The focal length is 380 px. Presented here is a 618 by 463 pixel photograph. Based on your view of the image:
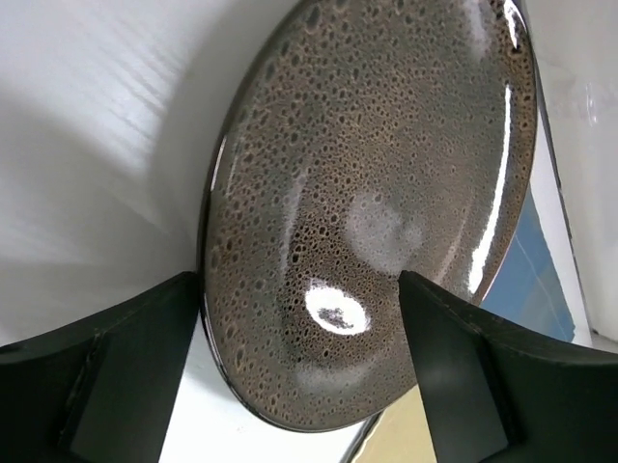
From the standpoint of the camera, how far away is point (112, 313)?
0.098 meters

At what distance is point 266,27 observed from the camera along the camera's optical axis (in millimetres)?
136

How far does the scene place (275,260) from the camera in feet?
0.525

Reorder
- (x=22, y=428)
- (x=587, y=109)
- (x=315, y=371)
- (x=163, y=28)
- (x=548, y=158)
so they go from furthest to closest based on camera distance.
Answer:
(x=548, y=158), (x=587, y=109), (x=315, y=371), (x=163, y=28), (x=22, y=428)

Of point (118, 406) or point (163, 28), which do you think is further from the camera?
point (163, 28)

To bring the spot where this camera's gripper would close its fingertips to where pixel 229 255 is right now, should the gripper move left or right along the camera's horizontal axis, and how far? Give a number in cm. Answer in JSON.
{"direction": "left", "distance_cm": 2.4}

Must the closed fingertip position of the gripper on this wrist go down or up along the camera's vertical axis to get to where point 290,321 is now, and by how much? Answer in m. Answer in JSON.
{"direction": "down", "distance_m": 0.024}

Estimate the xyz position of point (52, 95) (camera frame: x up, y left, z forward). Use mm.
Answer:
(39, 72, 104)

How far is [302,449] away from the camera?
23.4cm

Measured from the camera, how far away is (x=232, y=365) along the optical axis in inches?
5.89

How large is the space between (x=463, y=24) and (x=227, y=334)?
18.0 centimetres

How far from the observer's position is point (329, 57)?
0.466 ft

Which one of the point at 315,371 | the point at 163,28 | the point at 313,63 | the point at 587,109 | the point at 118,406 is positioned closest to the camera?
the point at 118,406

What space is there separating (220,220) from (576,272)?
1.878ft

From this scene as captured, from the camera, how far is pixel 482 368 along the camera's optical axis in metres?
0.076

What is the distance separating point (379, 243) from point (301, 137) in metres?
0.081

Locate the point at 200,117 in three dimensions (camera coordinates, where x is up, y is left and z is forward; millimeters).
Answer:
(42, 39, 132)

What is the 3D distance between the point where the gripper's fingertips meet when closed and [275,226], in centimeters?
2.3

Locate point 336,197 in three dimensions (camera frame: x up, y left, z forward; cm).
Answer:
(1.8, -1.1, 17.2)

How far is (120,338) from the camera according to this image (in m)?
0.090

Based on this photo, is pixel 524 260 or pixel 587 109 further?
pixel 524 260

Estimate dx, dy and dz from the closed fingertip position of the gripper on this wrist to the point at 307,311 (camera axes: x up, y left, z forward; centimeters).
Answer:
(-2.0, -0.4, 3.5)

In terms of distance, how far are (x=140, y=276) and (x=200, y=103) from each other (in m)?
0.065

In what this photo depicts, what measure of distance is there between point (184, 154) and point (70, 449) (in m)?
0.092

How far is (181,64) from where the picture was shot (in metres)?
0.122

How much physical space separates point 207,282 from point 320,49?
0.303 feet

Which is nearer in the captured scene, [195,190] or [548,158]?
[195,190]
